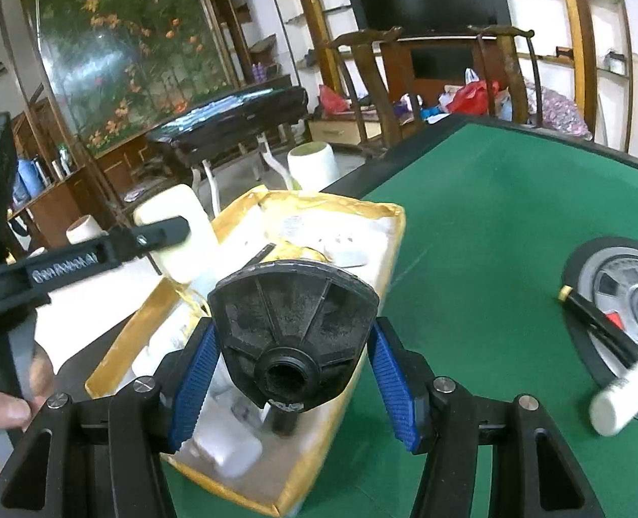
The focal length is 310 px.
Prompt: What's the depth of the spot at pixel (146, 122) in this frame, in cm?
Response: 217.4 centimeters

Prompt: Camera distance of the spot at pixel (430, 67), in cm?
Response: 180.6 centimeters

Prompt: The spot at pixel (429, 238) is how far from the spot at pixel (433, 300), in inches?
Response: 3.2 inches

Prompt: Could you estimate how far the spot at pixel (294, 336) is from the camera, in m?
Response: 0.109 meters

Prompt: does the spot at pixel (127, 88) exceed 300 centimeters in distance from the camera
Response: No

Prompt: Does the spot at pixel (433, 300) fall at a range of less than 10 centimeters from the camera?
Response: No

